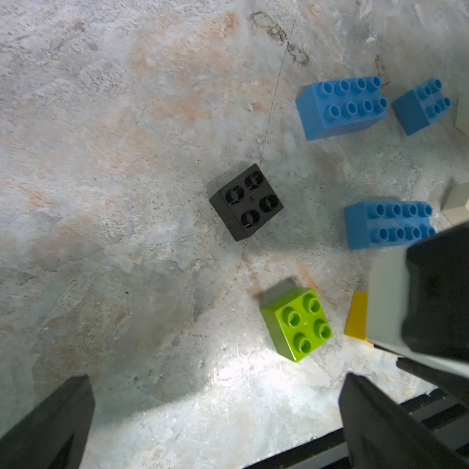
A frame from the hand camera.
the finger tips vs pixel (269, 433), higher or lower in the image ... higher
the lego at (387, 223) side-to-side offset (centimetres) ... right 13
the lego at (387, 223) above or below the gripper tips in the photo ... above
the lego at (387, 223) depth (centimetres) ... 19
